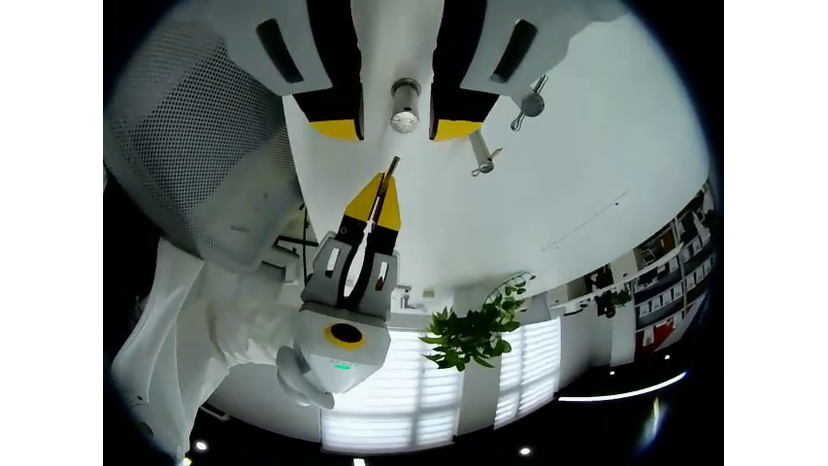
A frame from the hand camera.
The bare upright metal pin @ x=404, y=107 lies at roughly 12.2 cm from the camera.
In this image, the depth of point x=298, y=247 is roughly 226.6 cm.
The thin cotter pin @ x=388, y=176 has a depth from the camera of 17.7 cm.
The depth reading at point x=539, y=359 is 240.7 cm.
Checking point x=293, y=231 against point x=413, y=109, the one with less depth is point x=413, y=109.
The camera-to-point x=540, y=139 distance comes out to 18.3 cm.
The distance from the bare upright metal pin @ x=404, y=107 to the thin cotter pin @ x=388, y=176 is 6.7 cm.
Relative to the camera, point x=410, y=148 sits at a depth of 22.2 cm.
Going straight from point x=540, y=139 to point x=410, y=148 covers 15.7 cm.
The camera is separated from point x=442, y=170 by 25.1 cm.
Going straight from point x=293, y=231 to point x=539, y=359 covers 426.1 cm.
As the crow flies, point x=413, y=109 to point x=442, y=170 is 13.4 cm.
